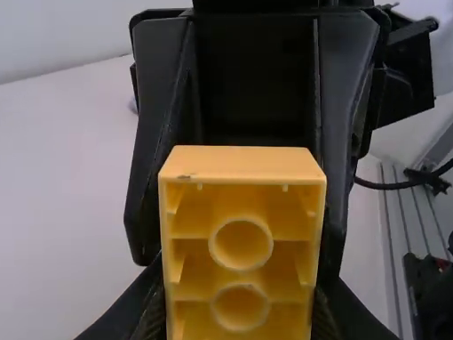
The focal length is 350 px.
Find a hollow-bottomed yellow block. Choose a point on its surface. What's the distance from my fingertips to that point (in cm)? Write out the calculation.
Where the fingertips would meet: at (235, 268), depth ≈ 9.5 cm
Hollow-bottomed yellow block: at (242, 207), depth ≈ 7.1 cm
Ahead = object depth - fingertip depth = 7.1 - 9.5 = -2.4 cm
Right of the fingertips ≈ 0.1 cm
Down from the fingertips ≈ -2.1 cm
Total distance = sqrt(ahead^2 + right^2 + down^2) = sqrt((-2.4)^2 + 0.1^2 + (-2.1)^2) = 3.2 cm
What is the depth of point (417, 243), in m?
0.641
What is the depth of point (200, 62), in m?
0.133
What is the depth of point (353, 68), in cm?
9.9
